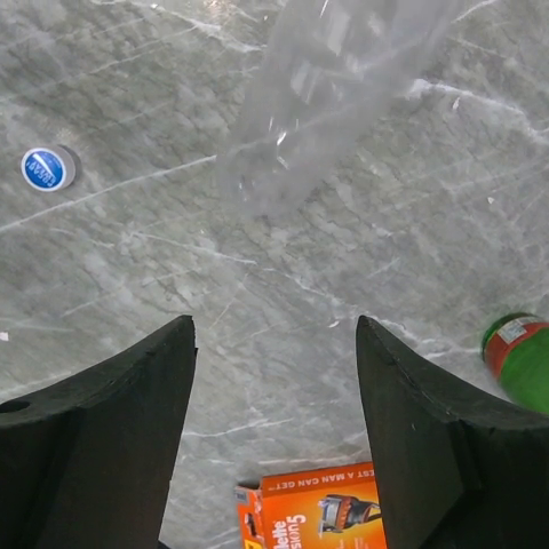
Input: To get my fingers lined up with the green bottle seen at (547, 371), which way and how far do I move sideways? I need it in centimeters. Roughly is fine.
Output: 18 cm right
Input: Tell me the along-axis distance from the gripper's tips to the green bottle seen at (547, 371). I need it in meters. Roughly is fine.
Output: approximately 0.06 m
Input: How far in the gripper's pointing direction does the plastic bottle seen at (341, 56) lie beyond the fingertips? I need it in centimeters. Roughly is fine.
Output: approximately 22 cm
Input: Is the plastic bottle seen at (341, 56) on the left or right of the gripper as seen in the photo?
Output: right
